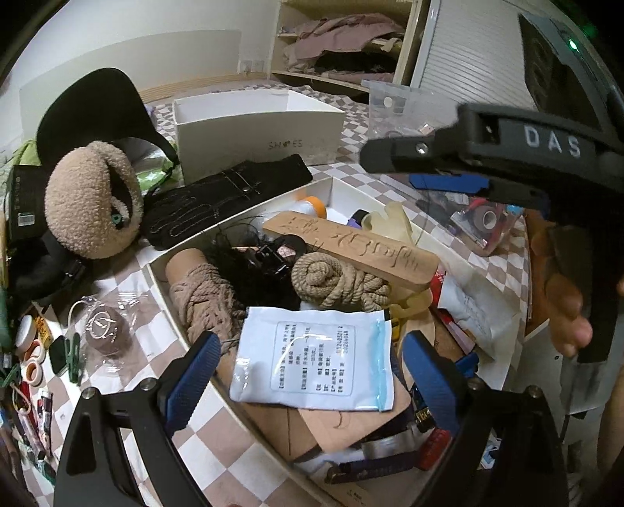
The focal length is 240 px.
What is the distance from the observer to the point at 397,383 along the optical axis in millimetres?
129

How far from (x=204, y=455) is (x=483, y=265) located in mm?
423

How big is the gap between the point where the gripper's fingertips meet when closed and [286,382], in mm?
36

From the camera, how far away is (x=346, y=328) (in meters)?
0.148

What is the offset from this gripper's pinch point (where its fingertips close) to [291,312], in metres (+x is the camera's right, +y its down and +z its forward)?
(-0.012, -0.004, 0.030)

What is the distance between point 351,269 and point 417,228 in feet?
0.486

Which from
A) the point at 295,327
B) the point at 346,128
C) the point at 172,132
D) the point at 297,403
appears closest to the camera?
the point at 297,403

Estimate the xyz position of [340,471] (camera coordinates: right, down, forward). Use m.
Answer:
(0.020, 0.136, 0.117)

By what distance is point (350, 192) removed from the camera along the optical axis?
31.8cm

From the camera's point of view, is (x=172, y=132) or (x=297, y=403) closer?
(x=297, y=403)

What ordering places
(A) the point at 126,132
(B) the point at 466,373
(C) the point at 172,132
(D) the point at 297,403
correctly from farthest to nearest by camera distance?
1. (C) the point at 172,132
2. (A) the point at 126,132
3. (B) the point at 466,373
4. (D) the point at 297,403

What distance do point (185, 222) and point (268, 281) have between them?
0.507ft

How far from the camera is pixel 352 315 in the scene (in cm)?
15.7

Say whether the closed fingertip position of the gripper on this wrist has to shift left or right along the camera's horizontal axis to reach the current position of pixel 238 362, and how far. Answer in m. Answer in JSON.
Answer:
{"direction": "left", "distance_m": 0.044}

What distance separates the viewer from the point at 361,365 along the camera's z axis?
0.433ft

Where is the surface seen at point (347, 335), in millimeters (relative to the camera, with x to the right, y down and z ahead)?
(24, 43, 145)

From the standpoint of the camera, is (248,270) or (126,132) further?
(126,132)

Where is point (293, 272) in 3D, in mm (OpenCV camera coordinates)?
(-12, 3, 173)

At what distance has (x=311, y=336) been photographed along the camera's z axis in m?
0.144

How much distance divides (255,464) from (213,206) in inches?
11.49

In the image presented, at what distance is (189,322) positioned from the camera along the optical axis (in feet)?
0.558

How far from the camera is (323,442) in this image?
0.371ft

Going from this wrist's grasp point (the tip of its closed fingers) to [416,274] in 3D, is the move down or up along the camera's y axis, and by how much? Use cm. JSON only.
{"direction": "up", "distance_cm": 3.0}

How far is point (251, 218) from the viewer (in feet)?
0.852

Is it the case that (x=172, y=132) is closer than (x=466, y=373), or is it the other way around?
(x=466, y=373)

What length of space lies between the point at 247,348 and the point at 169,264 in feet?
0.398

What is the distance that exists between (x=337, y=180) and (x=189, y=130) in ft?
0.758
